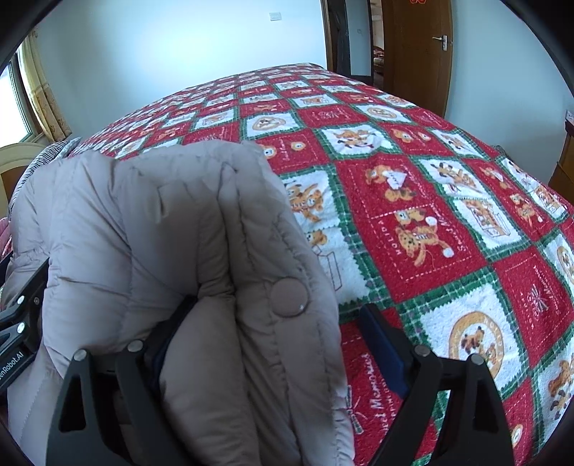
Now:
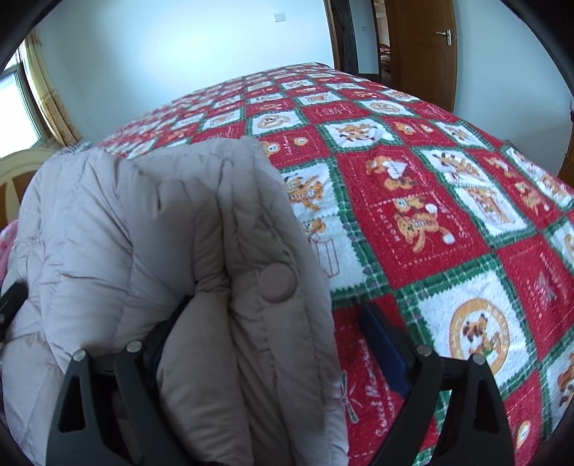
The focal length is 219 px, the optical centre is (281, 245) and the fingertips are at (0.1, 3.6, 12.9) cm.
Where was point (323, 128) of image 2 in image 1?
[320, 132]
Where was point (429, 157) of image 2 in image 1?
[428, 167]
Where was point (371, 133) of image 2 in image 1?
[370, 140]
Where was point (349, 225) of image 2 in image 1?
[350, 237]
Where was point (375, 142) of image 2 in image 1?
[374, 150]
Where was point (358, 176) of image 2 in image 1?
[358, 185]
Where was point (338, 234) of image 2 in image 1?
[340, 247]
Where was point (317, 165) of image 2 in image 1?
[316, 173]
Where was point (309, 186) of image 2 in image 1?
[308, 194]
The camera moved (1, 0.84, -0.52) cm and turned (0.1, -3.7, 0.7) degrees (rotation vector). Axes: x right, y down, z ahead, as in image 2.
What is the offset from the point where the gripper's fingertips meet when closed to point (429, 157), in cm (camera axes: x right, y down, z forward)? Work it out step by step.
Same point in image 1: (428, 167)
Lens distortion: too large to triangulate
Depth ≈ 18.6 cm
Right of the camera ≈ 16.4 cm
Down from the camera ≈ -9.6 cm
From the fingertips = (right, down, depth) - fingertips = (16.4, -9.6, 18.6) - (0.1, 3.6, 12.9) = (16.3, -13.2, 5.7) cm
Between the fingers? no
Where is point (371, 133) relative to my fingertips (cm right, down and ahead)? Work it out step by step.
Same point in image 1: (370, 140)
Lens distortion: too large to triangulate
Depth ≈ 23.0 cm
Right of the camera ≈ 11.3 cm
Down from the camera ≈ -13.9 cm
From the fingertips = (right, down, depth) - fingertips = (11.3, -13.9, 23.0) - (0.1, 3.6, 12.9) = (11.2, -17.5, 10.1) cm
Between the fingers? no
